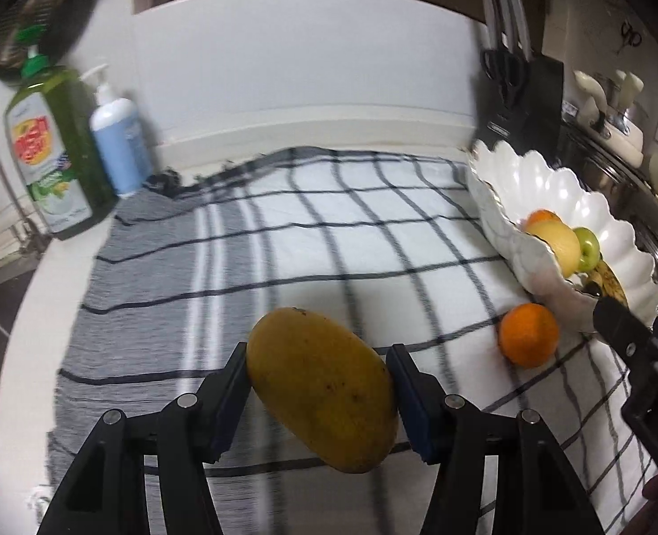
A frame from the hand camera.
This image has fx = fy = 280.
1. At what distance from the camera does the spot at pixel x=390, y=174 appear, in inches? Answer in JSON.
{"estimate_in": 12.6}
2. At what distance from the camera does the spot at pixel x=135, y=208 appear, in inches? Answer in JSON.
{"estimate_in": 9.7}
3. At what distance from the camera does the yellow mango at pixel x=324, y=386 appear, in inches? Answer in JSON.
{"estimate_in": 3.6}
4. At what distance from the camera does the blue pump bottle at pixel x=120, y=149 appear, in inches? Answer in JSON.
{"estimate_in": 9.2}
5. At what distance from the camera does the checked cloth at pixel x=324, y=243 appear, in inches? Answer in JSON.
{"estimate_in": 9.1}
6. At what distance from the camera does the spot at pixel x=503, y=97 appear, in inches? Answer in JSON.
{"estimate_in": 11.7}
